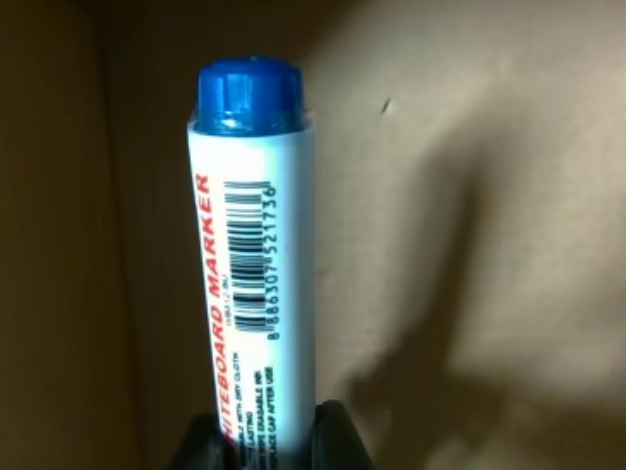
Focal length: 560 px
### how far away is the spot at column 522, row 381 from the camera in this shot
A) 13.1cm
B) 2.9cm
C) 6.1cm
A) 13.1cm

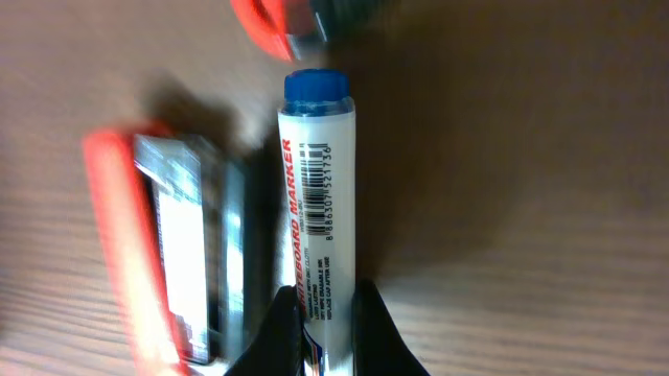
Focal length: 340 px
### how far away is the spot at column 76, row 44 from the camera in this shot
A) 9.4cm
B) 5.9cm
A) 9.4cm

